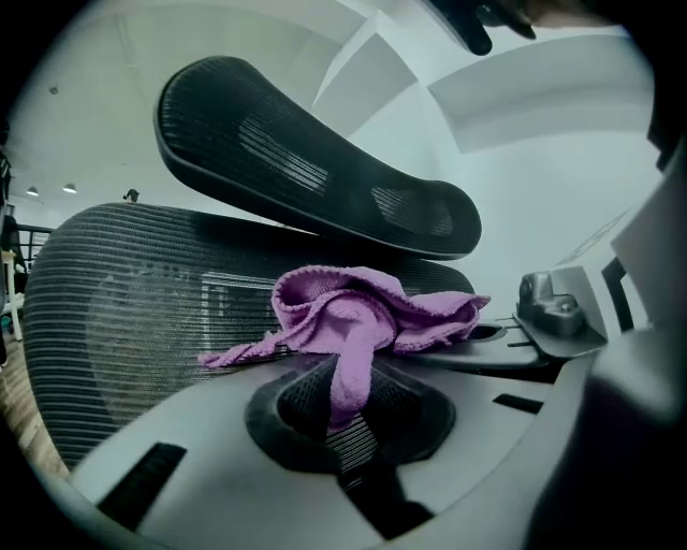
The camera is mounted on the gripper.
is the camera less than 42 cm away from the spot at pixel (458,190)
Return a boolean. True
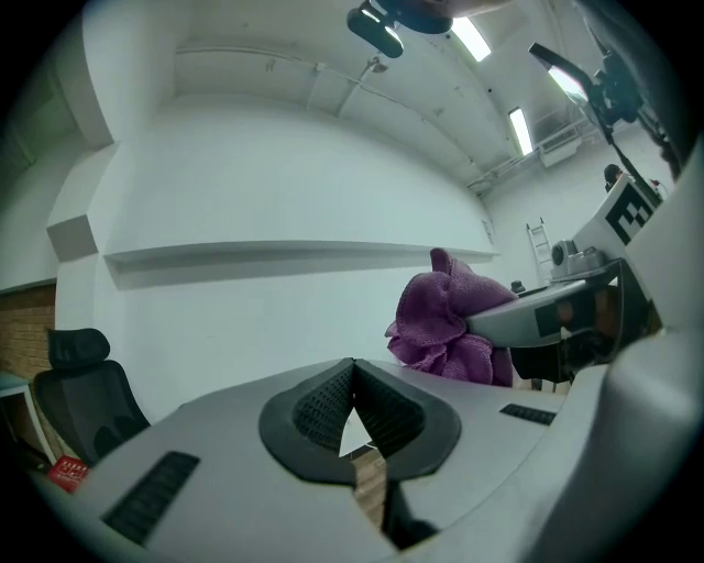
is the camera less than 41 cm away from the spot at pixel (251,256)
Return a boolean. False
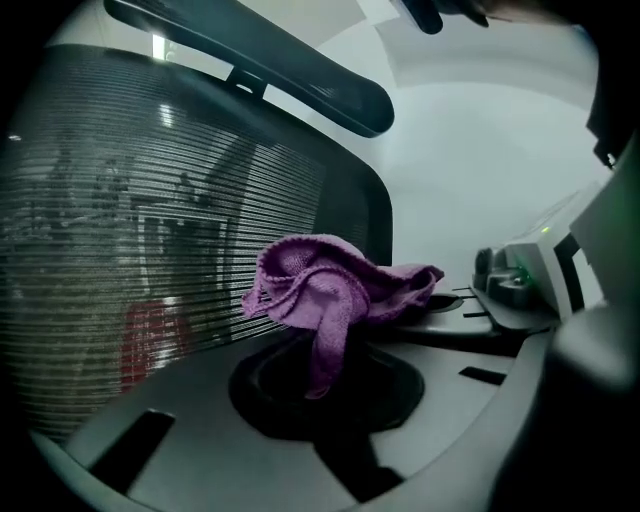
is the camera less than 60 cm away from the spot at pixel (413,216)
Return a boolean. True
